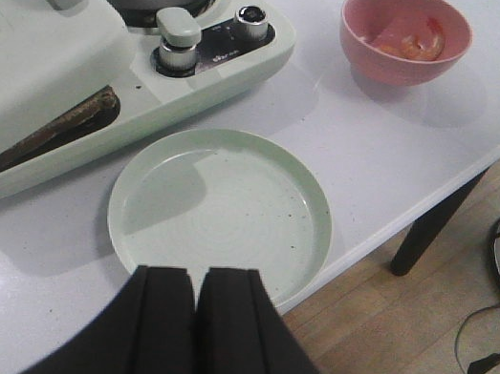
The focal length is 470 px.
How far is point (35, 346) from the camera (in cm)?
33.6
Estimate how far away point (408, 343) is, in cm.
116.3
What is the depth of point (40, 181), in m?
0.38
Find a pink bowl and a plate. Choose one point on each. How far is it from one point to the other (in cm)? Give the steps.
Pink bowl: at (404, 22), depth ≈ 54.0 cm
Plate: at (205, 198), depth ≈ 41.1 cm
Difference across the image ≈ 30.5 cm
Depth difference = 54.0 - 41.1 = 12.9 cm
Distance = √(difference across the image² + depth difference²) = √(30.5² + 12.9²) = 33.1 cm
